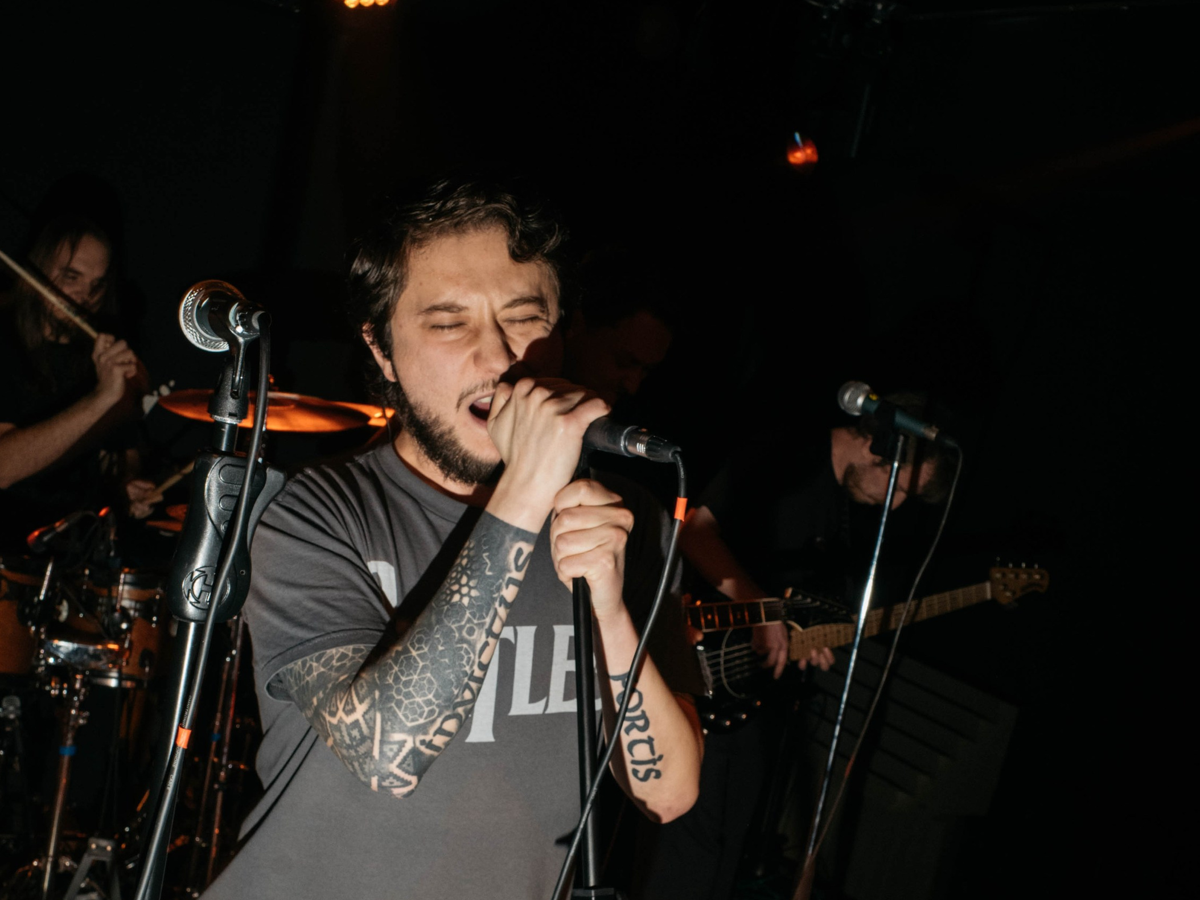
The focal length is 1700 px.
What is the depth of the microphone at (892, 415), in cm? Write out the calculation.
Edges: (842, 384), (935, 440)
Actual size across the line of sight: about 16.3 cm
Apparent size = sqrt((935 - 842)^2 + (440 - 384)^2) = 109 px
Distance from the camera = focal length * actual size / apparent size = 1700 * 16.3 / 109 = 254.2 cm
